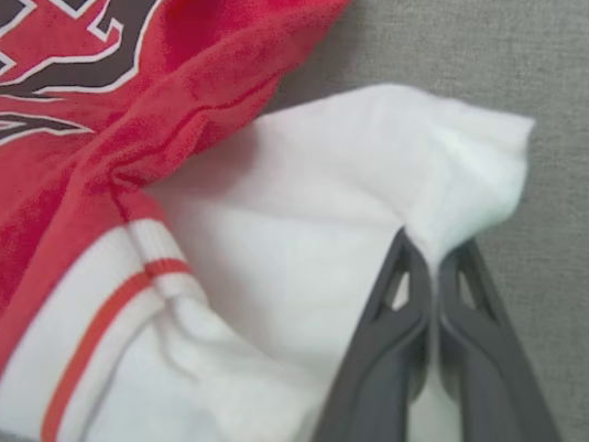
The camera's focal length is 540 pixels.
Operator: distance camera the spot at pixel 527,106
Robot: Along the camera's viewing axis, the spot at pixel 527,106 is 6.9 in out.
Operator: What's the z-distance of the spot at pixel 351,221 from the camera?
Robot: The spot at pixel 351,221 is at a depth of 5.4 in.
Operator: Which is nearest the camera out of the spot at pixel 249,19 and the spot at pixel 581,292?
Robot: Between the spot at pixel 249,19 and the spot at pixel 581,292, the one more in the foreground is the spot at pixel 581,292.
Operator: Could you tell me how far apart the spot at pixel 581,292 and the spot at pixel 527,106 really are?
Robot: The real-world distance between the spot at pixel 581,292 and the spot at pixel 527,106 is approximately 2.6 in.
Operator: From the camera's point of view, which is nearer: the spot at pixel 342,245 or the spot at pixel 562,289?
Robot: From the camera's viewpoint, the closer of the spot at pixel 342,245 and the spot at pixel 562,289 is the spot at pixel 342,245.
